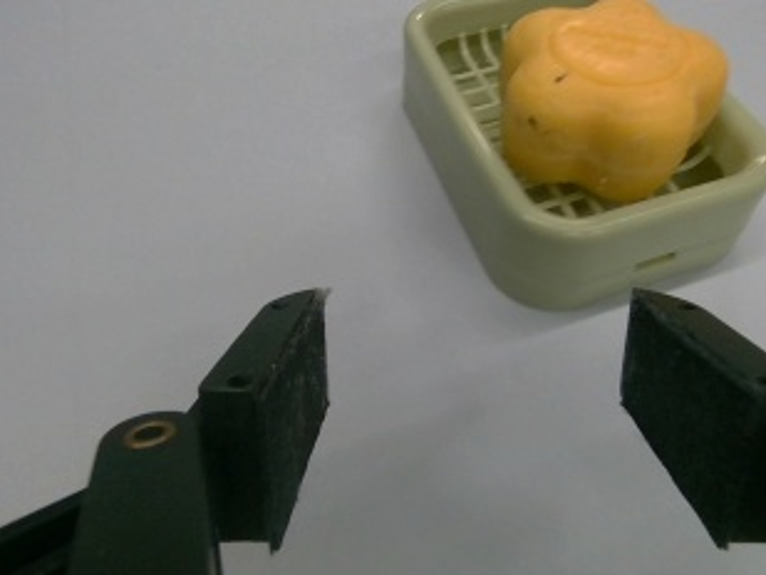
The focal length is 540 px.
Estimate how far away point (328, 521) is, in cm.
13.0
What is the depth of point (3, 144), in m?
0.206
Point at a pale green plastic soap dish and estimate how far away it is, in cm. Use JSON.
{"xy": [539, 234], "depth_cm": 14.0}
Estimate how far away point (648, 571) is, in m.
0.123
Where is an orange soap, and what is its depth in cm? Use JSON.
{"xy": [611, 95], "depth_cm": 13.6}
